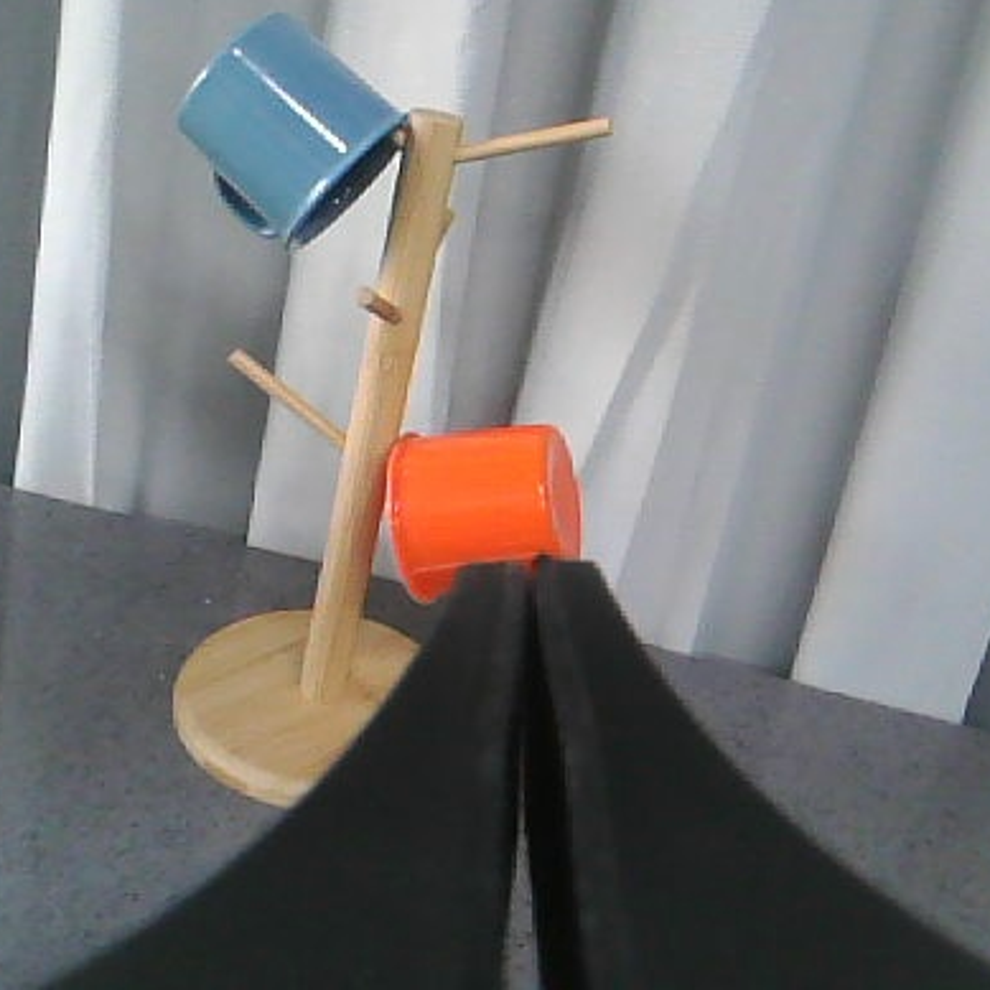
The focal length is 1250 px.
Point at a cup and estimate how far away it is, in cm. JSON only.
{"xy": [472, 495], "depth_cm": 51.4}
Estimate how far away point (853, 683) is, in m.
0.695
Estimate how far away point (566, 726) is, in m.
0.082
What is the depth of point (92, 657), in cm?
59.1
